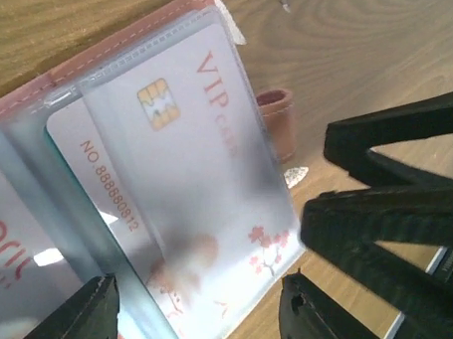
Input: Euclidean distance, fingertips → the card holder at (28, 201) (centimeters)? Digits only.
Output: 4.6
